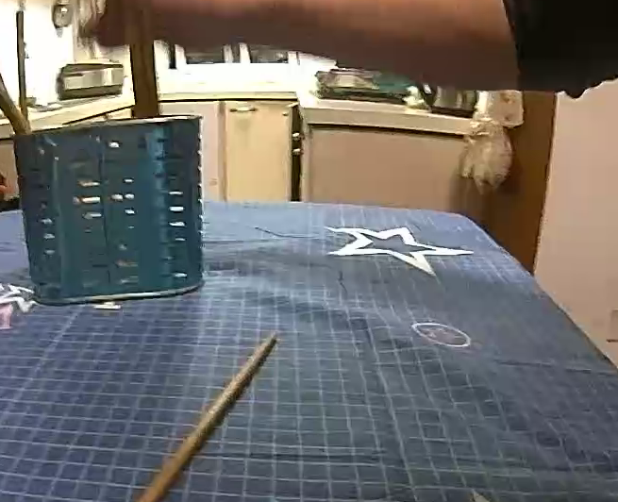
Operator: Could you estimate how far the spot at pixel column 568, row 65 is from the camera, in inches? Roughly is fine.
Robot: 13 in
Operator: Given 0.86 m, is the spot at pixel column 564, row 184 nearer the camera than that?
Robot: no
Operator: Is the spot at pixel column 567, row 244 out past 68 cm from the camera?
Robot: yes
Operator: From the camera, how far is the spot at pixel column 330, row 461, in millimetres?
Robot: 259 mm
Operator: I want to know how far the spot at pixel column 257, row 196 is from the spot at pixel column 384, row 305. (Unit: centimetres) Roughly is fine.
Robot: 266 cm
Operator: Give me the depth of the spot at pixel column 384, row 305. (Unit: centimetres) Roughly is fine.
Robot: 44 cm
